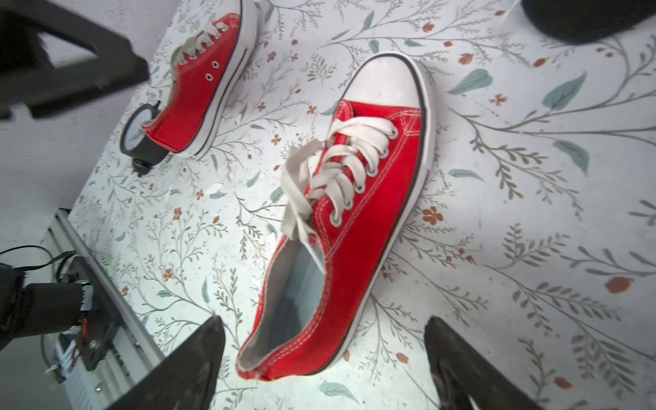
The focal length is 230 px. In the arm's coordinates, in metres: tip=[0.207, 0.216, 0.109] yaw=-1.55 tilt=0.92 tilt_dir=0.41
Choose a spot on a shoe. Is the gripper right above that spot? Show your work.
Shoe: at (349, 207)
Going straight down, the gripper lands at: (383, 314)
Offset right in the image ~ -0.003 m
Offset up in the image ~ 0.064 m
Image right, in the arm's axes = (cos(yaw), sin(yaw)) = (cos(-1.55), sin(-1.55)) = (0.021, -1.000)
Image up, in the arm's axes = (-sin(yaw), cos(yaw)) = (1.000, 0.021)
Move = offset right * image right + offset up * image up = -0.003 * (0.021, -1.000) + 0.064 * (1.000, 0.021) = (0.064, 0.004) m
Goal = tip + move = (0.207, 0.216) + (0.064, 0.004) = (0.271, 0.220) m
Length of the move = sqrt(0.064**2 + 0.004**2) = 0.064 m
Lined up (within 0.02 m)? 0.064 >= 0.02, so no
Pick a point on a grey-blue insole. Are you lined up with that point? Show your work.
Grey-blue insole: at (304, 288)
Going straight down, the gripper lands at: (383, 314)
Offset right in the image ~ -0.038 m
Offset up in the image ~ 0.018 m
Image right, in the arm's axes = (cos(yaw), sin(yaw)) = (cos(-1.55), sin(-1.55)) = (0.021, -1.000)
Image up, in the arm's axes = (-sin(yaw), cos(yaw)) = (1.000, 0.021)
Move = offset right * image right + offset up * image up = -0.038 * (0.021, -1.000) + 0.018 * (1.000, 0.021) = (0.017, 0.038) m
Goal = tip + move = (0.207, 0.216) + (0.017, 0.038) = (0.224, 0.254) m
Length of the move = sqrt(0.017**2 + 0.038**2) = 0.042 m
Lined up (within 0.02 m)? 0.042 >= 0.02, so no
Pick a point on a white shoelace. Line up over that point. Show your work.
White shoelace: at (194, 44)
Going straight down, the gripper lands at: (383, 314)
Offset right in the image ~ -0.213 m
Offset up in the image ~ 0.309 m
Image right, in the arm's axes = (cos(yaw), sin(yaw)) = (cos(-1.55), sin(-1.55)) = (0.021, -1.000)
Image up, in the arm's axes = (-sin(yaw), cos(yaw)) = (1.000, 0.021)
Move = offset right * image right + offset up * image up = -0.213 * (0.021, -1.000) + 0.309 * (1.000, 0.021) = (0.305, 0.219) m
Goal = tip + move = (0.207, 0.216) + (0.305, 0.219) = (0.512, 0.435) m
Length of the move = sqrt(0.305**2 + 0.219**2) = 0.375 m
Lined up before the move (within 0.02 m)? 0.375 >= 0.02, so no
